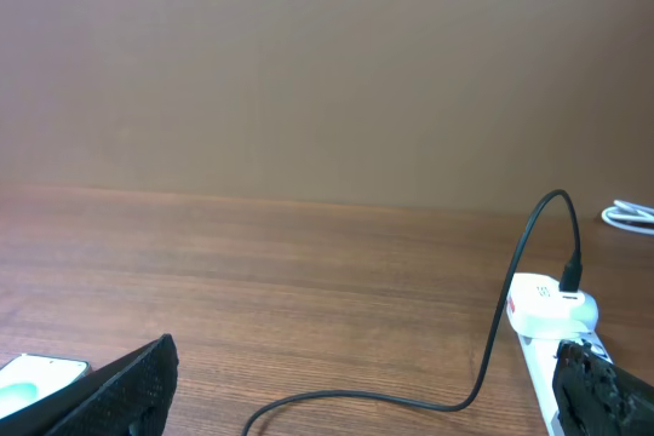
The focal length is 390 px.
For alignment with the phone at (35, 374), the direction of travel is left.
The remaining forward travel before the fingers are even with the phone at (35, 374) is 154 mm.
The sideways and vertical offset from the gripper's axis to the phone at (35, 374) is 263 mm left and 170 mm down.
